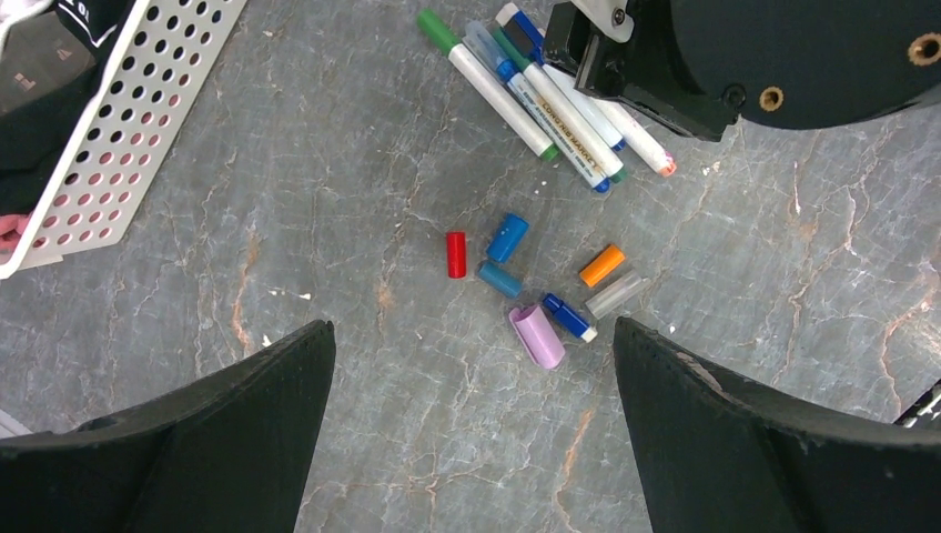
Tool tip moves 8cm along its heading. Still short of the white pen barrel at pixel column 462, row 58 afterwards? yes
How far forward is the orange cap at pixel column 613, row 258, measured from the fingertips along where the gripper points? 4.9in forward.
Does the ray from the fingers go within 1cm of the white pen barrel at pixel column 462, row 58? no
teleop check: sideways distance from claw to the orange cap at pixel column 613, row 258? 3.6in to the right or so.
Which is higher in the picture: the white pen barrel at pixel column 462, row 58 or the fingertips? In the picture, the white pen barrel at pixel column 462, row 58 appears higher than the fingertips.
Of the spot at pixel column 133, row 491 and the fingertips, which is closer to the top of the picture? The fingertips are closer to the top edge than the spot at pixel column 133, row 491.
